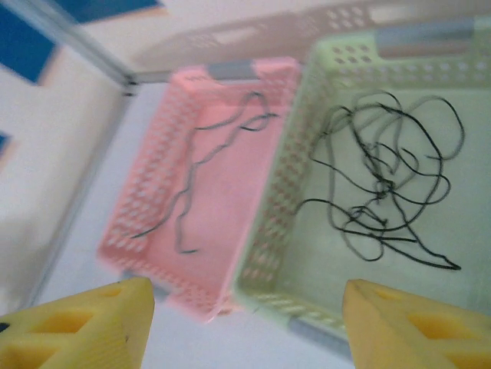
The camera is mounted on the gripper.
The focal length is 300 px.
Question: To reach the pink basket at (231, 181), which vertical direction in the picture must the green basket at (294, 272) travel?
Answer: up

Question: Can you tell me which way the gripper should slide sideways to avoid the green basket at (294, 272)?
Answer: left

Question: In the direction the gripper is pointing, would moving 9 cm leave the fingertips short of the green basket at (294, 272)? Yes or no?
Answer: yes

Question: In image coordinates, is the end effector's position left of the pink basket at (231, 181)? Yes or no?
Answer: no

